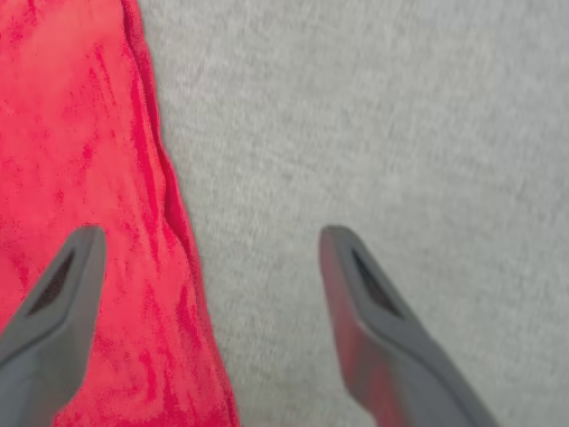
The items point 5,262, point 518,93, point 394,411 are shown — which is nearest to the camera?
point 394,411

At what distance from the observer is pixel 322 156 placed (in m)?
0.209

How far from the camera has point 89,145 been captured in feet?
0.641

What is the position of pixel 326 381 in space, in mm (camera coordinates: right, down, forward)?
(14, 59, 199)

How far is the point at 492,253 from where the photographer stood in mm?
213

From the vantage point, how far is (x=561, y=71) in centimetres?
22.8

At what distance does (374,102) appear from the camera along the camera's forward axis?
0.706 ft

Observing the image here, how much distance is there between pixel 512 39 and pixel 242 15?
10.7cm

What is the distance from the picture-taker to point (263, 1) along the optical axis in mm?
216

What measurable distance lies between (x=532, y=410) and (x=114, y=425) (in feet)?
0.484

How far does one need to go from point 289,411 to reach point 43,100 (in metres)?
0.146

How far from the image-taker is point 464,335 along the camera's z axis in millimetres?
207

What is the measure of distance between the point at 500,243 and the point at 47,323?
17.7 centimetres

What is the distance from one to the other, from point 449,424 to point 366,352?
0.017 m

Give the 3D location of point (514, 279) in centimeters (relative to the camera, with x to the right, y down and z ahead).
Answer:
(8.3, 2.4, 21.3)

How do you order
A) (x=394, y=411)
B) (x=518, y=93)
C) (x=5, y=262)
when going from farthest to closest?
(x=518, y=93) > (x=5, y=262) > (x=394, y=411)

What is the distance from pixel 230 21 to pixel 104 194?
83mm

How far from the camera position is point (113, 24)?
8.02 inches

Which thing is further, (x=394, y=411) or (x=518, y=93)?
(x=518, y=93)

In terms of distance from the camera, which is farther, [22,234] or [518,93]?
[518,93]

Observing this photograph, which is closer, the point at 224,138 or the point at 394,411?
the point at 394,411

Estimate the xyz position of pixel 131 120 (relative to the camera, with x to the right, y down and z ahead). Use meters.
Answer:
(-0.057, -0.035, 0.198)

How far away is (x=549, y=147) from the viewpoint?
22.2 cm
